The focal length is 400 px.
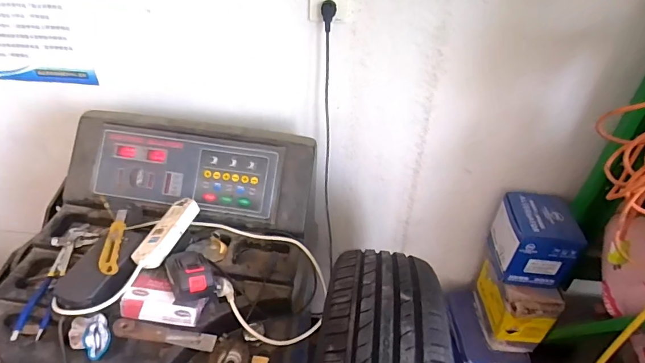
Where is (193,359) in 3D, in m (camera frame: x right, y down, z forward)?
(-0.250, 0.346, 0.781)

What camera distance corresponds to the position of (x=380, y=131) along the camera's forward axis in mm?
1052

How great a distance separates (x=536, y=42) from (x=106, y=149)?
40.58 inches

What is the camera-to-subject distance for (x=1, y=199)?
1.422 m

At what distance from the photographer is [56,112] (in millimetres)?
1146

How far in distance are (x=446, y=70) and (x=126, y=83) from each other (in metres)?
0.821

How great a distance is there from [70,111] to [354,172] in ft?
2.687

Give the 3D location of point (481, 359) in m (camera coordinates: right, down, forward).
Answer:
(0.470, 0.527, 1.191)

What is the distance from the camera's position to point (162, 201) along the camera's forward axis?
0.942m

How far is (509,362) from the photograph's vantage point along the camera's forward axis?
118.7cm

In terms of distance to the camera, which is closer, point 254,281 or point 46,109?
point 254,281

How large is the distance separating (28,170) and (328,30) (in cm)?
111.3

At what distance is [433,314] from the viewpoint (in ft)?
2.180

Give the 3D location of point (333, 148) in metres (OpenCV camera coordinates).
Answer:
(0.030, -0.088, 1.080)

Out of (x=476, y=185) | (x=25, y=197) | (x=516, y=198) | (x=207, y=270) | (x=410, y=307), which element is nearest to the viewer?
(x=410, y=307)

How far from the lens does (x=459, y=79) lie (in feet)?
3.297

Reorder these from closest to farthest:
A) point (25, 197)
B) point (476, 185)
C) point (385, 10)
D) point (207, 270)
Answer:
point (207, 270) < point (385, 10) < point (476, 185) < point (25, 197)

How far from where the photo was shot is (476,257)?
129.9 centimetres

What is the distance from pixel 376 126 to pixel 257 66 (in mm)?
338

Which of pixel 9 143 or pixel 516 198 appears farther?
pixel 9 143

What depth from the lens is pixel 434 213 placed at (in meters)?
1.253

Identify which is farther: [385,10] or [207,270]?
[385,10]

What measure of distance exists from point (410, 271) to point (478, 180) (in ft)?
1.788
